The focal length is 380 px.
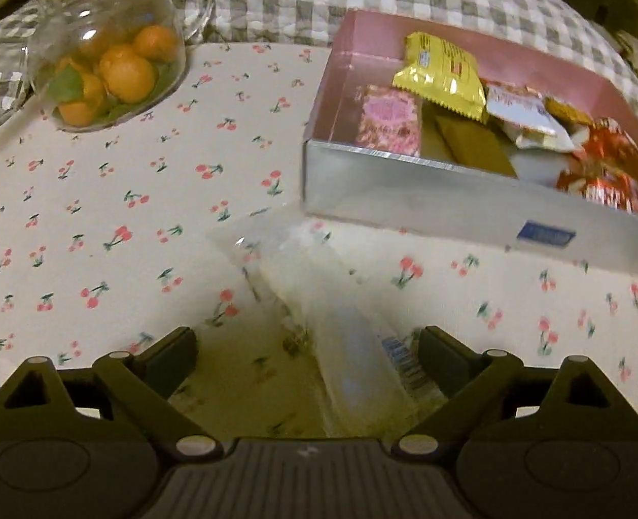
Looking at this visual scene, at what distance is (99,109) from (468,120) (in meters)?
0.27

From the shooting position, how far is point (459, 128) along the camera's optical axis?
0.22 m

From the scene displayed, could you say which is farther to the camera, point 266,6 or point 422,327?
point 266,6

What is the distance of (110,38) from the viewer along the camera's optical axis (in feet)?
0.70

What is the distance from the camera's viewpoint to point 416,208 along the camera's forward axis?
0.569 ft

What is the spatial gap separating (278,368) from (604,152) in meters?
0.26

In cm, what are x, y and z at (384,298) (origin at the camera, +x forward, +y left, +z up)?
(16.9, -3.0, -1.8)

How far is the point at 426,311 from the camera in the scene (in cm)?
16.5

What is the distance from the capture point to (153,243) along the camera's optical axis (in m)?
0.18

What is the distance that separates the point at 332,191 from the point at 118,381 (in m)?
0.13

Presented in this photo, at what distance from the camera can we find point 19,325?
0.497 feet

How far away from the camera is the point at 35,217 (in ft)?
0.63

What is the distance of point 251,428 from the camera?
135 millimetres

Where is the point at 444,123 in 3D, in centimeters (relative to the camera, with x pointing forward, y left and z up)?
(22.6, -8.3, 8.8)

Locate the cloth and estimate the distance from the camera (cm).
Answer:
[56,217], 19.3 cm

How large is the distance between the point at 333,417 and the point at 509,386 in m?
0.08

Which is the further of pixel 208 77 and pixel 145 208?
pixel 208 77

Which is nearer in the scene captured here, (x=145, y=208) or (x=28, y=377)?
(x=28, y=377)
